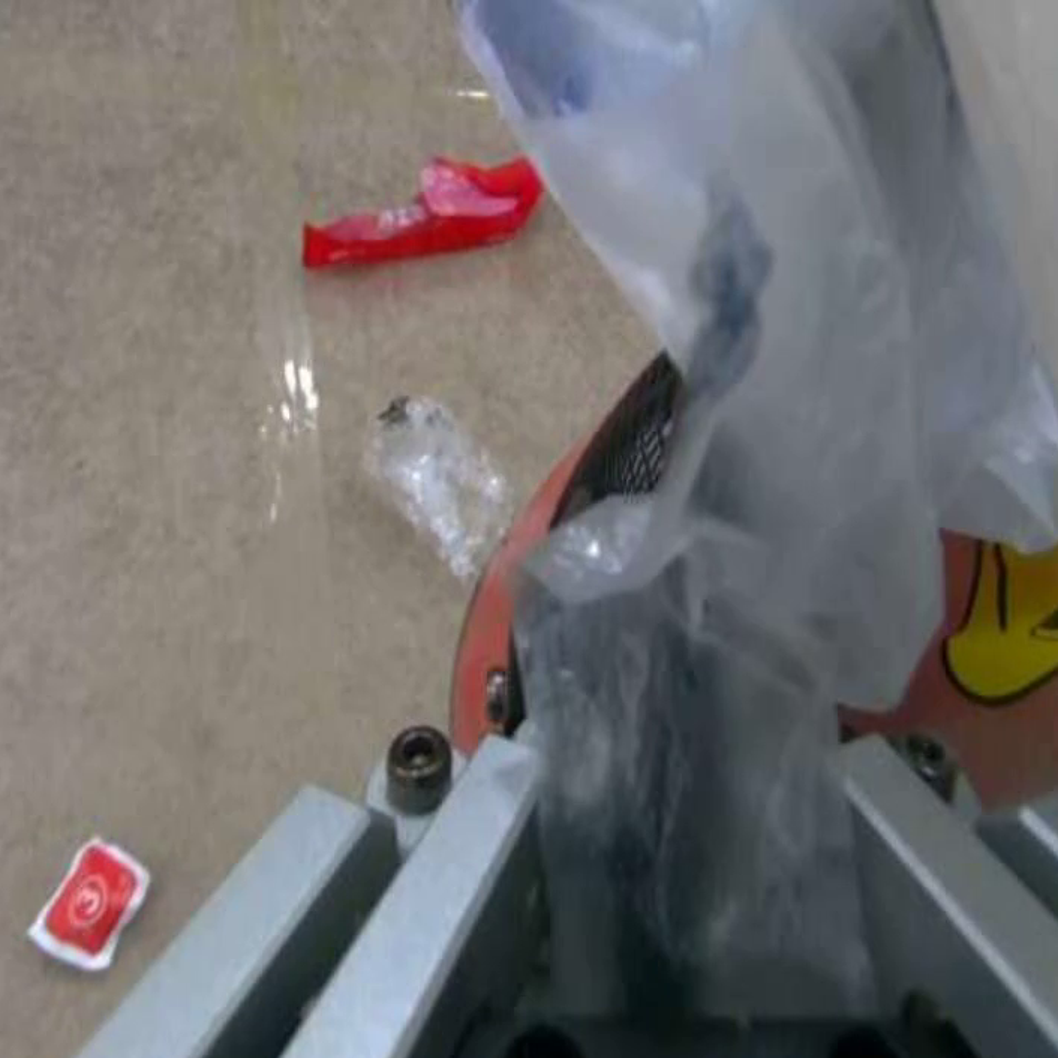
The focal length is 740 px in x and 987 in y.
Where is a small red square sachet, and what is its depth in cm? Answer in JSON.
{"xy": [89, 904], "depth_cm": 40.5}
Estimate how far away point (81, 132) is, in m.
0.605
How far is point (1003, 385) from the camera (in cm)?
11.8
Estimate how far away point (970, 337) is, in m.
0.112
